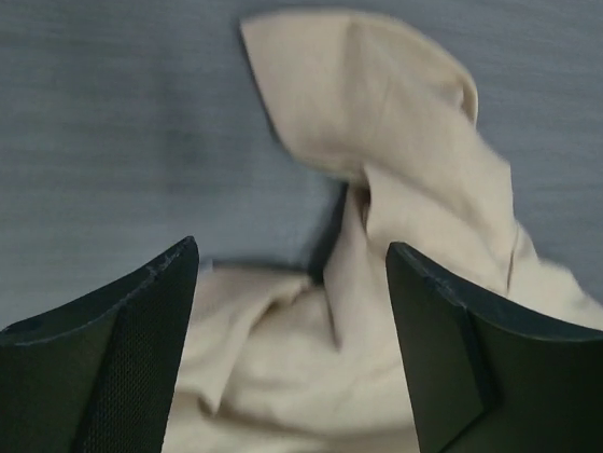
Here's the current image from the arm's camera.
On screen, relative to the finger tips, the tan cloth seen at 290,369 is lower.
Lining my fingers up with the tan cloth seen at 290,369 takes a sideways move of 4 mm to the left.
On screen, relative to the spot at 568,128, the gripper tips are lower.
